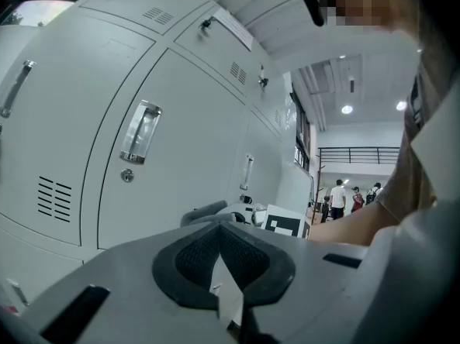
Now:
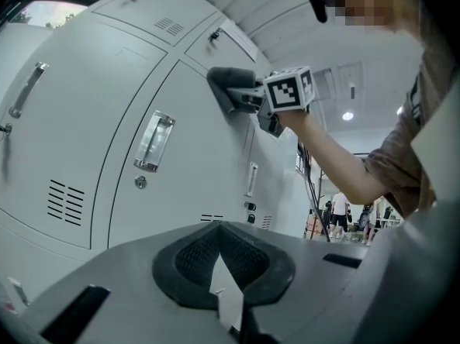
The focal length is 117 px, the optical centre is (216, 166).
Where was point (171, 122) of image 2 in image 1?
[159, 112]
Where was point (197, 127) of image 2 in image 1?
[187, 116]
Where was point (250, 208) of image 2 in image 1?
[246, 201]
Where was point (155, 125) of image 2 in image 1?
[141, 116]
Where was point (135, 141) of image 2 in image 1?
[120, 132]
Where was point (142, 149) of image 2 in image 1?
[128, 140]
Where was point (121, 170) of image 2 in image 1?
[107, 164]
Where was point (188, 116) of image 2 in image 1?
[177, 105]
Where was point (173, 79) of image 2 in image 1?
[161, 67]
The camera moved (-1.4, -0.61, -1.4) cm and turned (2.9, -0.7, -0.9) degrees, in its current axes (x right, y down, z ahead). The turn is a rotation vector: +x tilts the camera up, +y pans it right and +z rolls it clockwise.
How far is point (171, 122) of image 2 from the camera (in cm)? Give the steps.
Match in image 1: (159, 112)
Lens distortion: too large to triangulate
Depth: about 20.9 cm
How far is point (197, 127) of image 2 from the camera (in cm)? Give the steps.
Match in image 1: (187, 116)
Lens distortion: small
Corrected for the turn = (187, 116) rotated by (-2.9, 0.7, 0.9) degrees = (190, 123)
Shift in x = 190 - 197 = -7 px, too small to triangulate
Depth: about 24.5 cm
